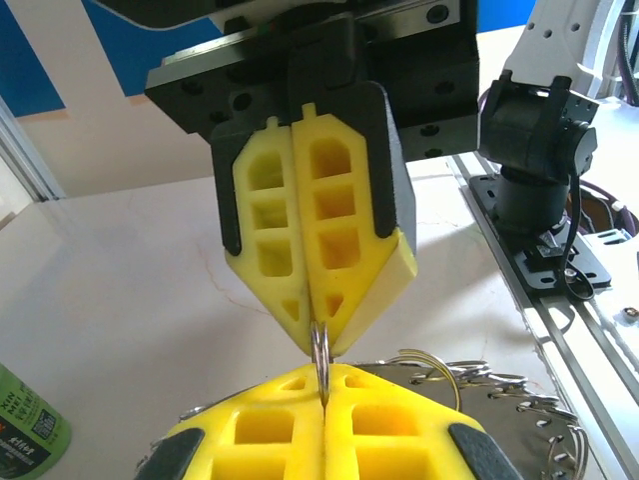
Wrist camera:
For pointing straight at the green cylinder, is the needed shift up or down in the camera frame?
down
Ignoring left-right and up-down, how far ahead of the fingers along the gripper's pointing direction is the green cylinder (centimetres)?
12
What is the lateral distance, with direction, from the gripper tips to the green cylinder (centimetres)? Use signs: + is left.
21
